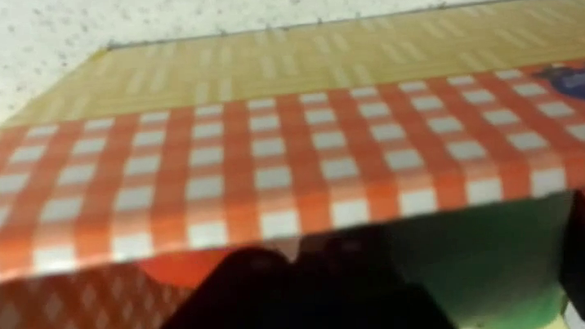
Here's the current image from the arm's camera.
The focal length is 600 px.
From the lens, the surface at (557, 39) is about 138 millimeters away.
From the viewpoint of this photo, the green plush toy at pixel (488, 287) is 143 millimeters away.
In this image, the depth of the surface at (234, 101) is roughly 125 millimeters.
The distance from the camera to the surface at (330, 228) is 88 millimeters.
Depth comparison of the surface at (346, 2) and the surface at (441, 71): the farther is the surface at (346, 2).
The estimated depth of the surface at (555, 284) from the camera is 148 millimeters.
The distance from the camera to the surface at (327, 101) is 119 millimeters.
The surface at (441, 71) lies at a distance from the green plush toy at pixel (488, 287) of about 55 millimeters.
